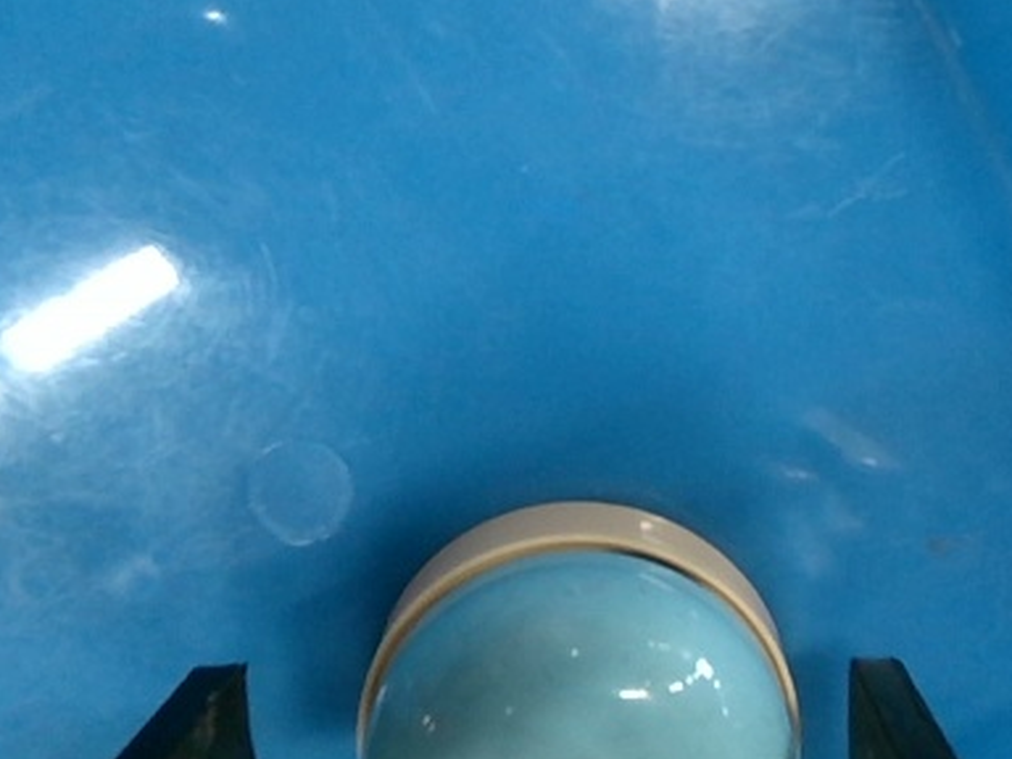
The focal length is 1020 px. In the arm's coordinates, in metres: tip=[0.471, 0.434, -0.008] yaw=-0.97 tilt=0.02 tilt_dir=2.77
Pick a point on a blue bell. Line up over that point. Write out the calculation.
Blue bell: at (573, 715)
Spot straight below the gripper: (547, 681)
Offset right in the picture ≈ 0.006 m
Offset up in the picture ≈ 0.016 m, ignoring height (the point only appears below the landing spot because of the viewpoint)
Picture right, in the arm's axes = (cos(yaw), sin(yaw)) = (cos(-0.97), sin(-0.97)) = (0.565, -0.825)
Picture up, in the arm's axes = (-sin(yaw), cos(yaw)) = (0.825, 0.565)
Move = offset right · picture right + offset up · picture up = 0.006 · (0.565, -0.825) + 0.016 · (0.825, 0.565) = (0.017, 0.004) m
New position = tip + move = (0.471, 0.434) + (0.017, 0.004) = (0.488, 0.438) m
Distance to move = √(0.017² + 0.004²) = 0.017 m
Lined up before the move (within 0.02 m)? 0.017 < 0.02, so yes
